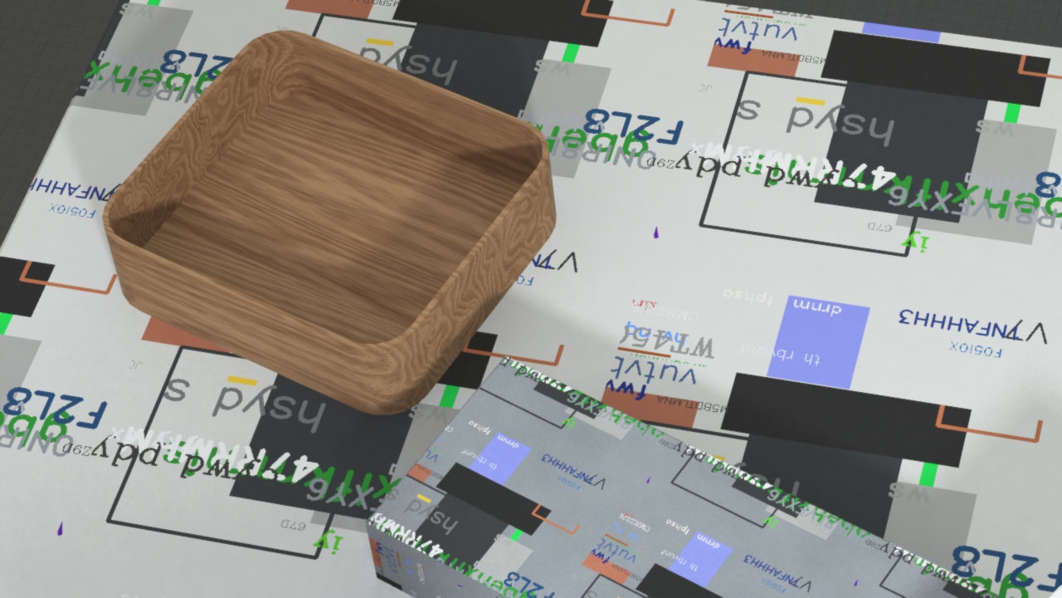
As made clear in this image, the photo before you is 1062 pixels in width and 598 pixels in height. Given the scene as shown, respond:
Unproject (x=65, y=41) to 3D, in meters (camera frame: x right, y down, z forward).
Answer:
(-0.339, -0.188, 2.312)

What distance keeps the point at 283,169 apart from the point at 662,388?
17.6cm

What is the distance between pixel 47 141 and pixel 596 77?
111.4cm

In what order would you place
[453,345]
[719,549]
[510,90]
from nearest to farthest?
1. [719,549]
2. [453,345]
3. [510,90]

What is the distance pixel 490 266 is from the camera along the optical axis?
1113 mm

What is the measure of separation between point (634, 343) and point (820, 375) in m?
0.067

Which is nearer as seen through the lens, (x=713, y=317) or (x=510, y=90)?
(x=713, y=317)

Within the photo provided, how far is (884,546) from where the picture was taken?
1.010m

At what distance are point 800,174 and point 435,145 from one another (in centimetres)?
13.6

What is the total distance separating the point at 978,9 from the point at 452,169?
1151 mm

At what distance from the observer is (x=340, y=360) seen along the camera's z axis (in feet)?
3.565

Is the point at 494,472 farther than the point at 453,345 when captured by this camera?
No

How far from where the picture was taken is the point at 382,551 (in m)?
1.041

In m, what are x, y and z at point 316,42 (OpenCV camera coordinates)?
(-0.079, -0.095, 1.170)

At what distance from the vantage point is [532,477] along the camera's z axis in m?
1.039

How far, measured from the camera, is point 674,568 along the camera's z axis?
1.011m

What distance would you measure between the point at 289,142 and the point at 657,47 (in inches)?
5.70

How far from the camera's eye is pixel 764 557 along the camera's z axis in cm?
101.1

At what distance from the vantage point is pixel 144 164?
1.138 m

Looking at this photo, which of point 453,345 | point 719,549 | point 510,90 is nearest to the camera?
point 719,549

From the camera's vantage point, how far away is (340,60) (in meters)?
1.169

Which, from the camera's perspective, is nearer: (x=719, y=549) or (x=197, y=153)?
(x=719, y=549)

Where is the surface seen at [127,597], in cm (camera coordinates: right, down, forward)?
(-13.5, 10.0, 106.2)
